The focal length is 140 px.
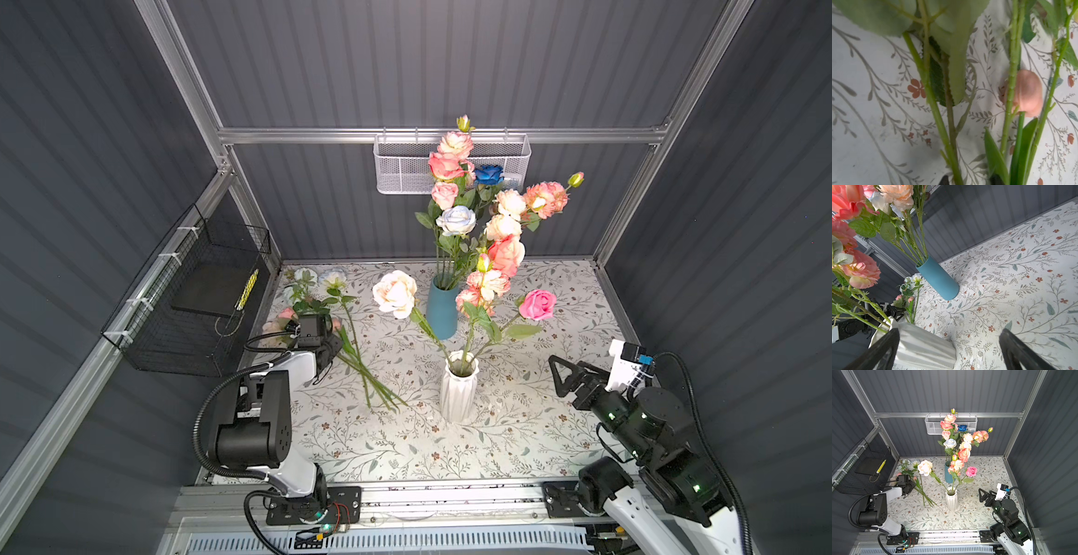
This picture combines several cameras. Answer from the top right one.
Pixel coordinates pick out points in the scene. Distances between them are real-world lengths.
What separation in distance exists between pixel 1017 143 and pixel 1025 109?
0.03 m

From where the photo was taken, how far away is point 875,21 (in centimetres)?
8.8

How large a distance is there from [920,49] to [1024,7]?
10.5 cm

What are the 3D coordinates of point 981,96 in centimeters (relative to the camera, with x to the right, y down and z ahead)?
(2.5, 0.4, 13.0)

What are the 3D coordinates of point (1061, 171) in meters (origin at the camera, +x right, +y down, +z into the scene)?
(0.136, 0.095, 0.158)

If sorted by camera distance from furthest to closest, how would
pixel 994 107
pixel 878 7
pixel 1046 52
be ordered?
pixel 1046 52 → pixel 994 107 → pixel 878 7

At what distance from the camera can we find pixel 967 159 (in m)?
0.12

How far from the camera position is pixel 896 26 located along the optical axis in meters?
0.09

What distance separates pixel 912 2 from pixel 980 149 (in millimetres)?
112

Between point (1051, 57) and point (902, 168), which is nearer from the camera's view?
point (902, 168)

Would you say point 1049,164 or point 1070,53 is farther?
point 1070,53

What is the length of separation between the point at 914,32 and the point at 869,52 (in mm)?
34

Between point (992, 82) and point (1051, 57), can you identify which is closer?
point (992, 82)

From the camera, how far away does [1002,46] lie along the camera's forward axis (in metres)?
0.14

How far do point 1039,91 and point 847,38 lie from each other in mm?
145

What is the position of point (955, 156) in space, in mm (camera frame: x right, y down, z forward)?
(1, 49, 112)

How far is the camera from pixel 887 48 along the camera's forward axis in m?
0.11

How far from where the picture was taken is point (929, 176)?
10.7cm

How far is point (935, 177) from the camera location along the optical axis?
4.27 inches

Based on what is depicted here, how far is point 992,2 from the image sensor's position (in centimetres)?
14.5

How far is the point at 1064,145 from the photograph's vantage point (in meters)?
0.16

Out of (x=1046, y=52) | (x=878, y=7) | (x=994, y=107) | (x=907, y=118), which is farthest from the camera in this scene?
(x=1046, y=52)

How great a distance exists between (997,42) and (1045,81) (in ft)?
0.26
